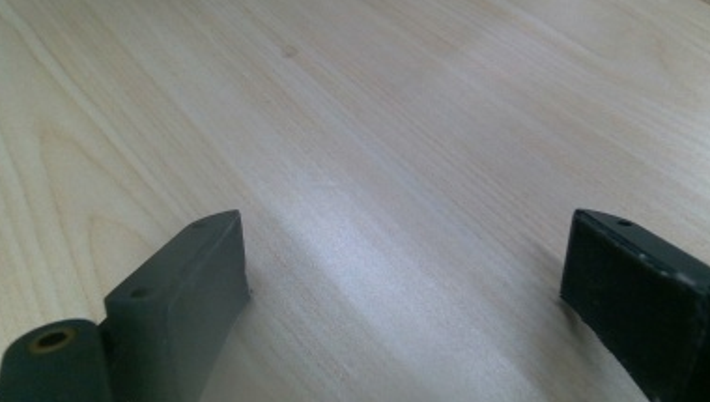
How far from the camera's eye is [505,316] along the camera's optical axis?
99 millimetres

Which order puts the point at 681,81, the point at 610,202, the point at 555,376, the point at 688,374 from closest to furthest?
the point at 688,374, the point at 555,376, the point at 610,202, the point at 681,81

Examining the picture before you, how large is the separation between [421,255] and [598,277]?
43 millimetres

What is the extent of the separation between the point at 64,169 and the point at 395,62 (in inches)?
4.40

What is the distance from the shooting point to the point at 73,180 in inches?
4.91

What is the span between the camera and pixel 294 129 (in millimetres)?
130

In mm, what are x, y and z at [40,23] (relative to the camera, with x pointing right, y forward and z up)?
(-122, 162, 69)

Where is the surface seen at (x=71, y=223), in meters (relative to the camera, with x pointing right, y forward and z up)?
(-0.081, 0.117, -0.006)

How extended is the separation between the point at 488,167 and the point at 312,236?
56mm

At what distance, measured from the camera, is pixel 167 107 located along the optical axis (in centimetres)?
13.7

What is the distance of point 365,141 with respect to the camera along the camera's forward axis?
0.13 metres

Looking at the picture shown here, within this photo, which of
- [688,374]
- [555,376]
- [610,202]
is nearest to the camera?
[688,374]

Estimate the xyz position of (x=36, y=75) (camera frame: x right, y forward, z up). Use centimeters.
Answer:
(-11.3, 14.8, 4.4)

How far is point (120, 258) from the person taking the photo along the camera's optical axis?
4.38 inches

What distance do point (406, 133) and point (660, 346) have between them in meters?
0.09

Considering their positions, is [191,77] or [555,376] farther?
[191,77]

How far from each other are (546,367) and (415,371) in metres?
0.03

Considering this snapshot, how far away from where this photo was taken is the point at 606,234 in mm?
74

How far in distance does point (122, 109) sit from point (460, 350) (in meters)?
0.13

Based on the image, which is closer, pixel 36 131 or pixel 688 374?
pixel 688 374

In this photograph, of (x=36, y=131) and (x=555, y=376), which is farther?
(x=36, y=131)

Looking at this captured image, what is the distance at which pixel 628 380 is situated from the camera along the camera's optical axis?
0.295 ft

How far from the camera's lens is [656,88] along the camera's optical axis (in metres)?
0.13
